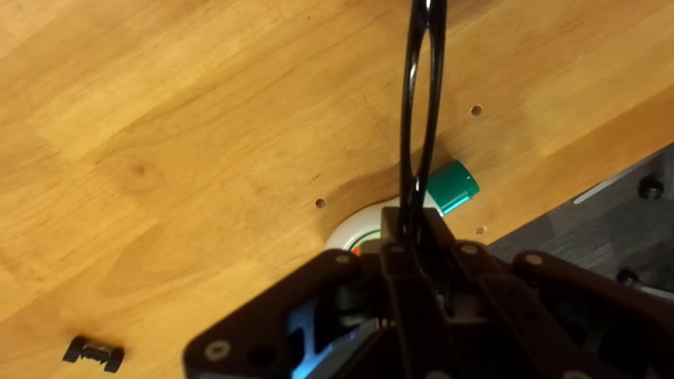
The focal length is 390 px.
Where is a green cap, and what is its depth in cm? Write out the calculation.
Location: (453, 188)
Opposite edges: (432, 198), (470, 173)
Apparent size = √((470 − 432)² + (198 − 173)²) = 45 px
Physical size ≈ 3.9 cm
Depth = focal length × physical size ÷ apparent size = 390 × 3.9 ÷ 45 = 33.8 cm
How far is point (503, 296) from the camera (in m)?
0.096
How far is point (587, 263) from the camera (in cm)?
165.1
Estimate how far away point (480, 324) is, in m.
0.095
